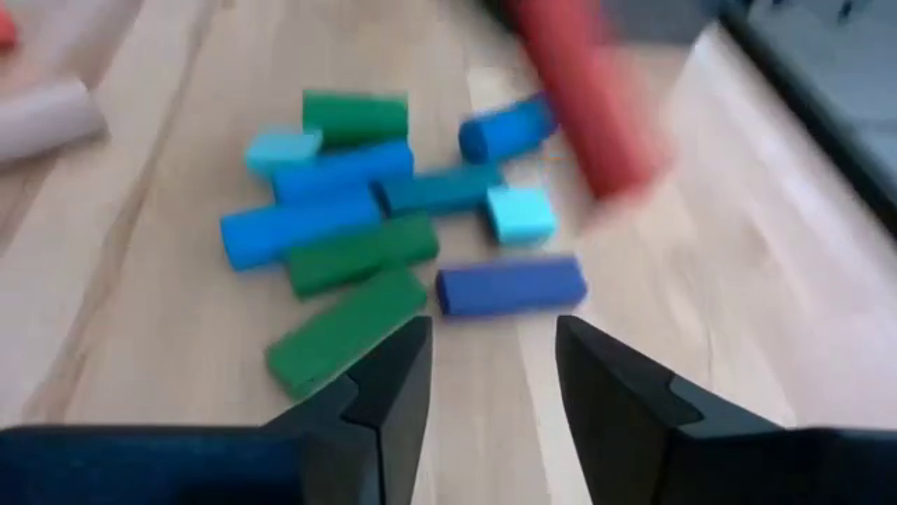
- Moving the green bar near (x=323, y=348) horizontally to reach the light-blue cube near (x=522, y=215): right or left?
= right
- In this image, would the green bar be right or left of the small blue block near (x=509, y=286)?
= left
- Would moving the gripper ahead by 200mm carry its fingertips past the small blue block near (x=509, y=286)? (yes/no)
= yes
- On screen, must the green bar move down or up to reach the light-blue cube near (x=522, y=215)?
= up
